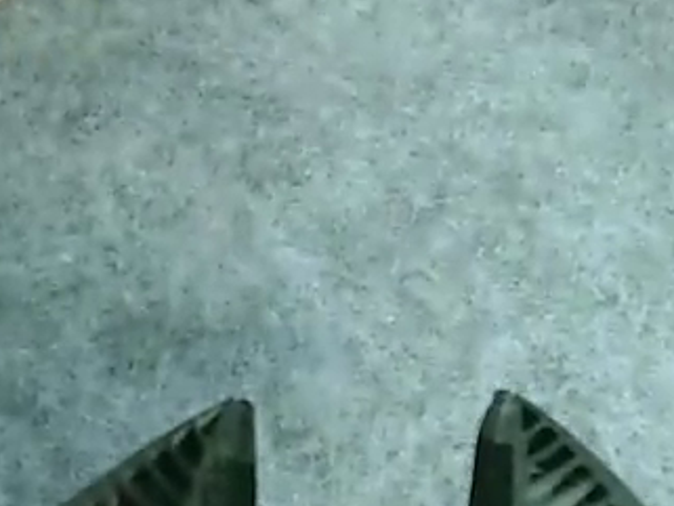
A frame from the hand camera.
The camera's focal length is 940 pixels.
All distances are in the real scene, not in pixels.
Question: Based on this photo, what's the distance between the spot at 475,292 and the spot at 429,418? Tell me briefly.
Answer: Estimated: 0.028 meters.

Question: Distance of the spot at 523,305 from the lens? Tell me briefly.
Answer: About 0.192 meters.

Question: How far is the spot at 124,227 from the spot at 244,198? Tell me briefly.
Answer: Around 0.024 meters, point to point.

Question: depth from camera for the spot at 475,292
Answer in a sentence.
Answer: It's 0.191 meters away.

